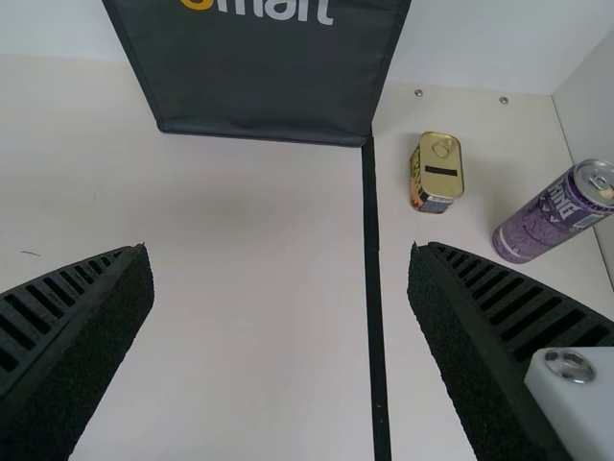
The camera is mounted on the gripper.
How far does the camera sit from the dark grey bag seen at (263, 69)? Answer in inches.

Approx. 17.0 in

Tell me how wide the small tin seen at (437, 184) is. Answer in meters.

Approx. 0.064 m

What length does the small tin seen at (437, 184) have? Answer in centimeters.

Approx. 10.8 cm

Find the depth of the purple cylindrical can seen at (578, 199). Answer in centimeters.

Approx. 35.8 cm

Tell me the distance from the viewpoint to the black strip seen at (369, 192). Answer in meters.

Approx. 0.513 m

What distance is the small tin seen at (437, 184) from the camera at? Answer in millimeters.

Approx. 472 mm

